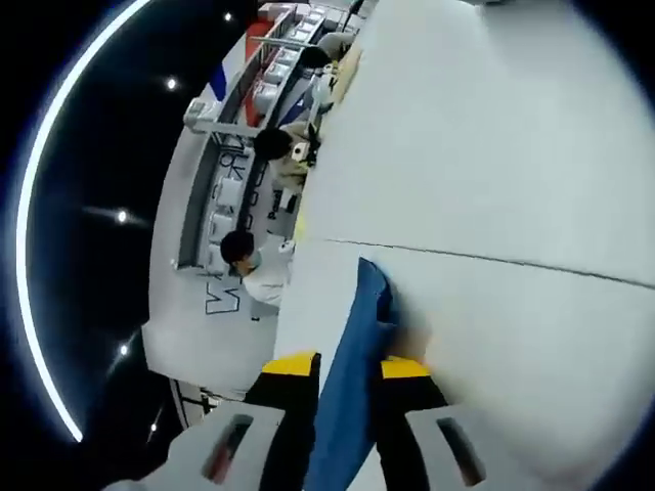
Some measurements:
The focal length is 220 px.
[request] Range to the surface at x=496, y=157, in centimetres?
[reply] About 6.7 cm.
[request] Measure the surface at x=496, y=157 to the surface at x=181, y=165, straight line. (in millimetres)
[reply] About 3284 mm.
